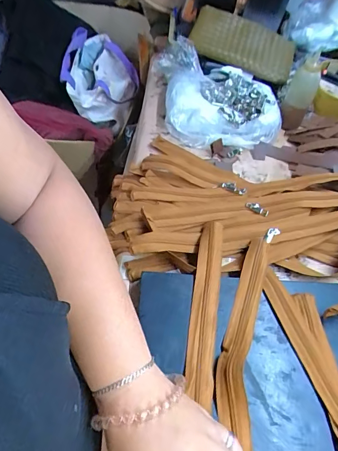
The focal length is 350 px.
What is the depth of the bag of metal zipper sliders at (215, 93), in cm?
63.3
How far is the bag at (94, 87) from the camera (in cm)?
86.1
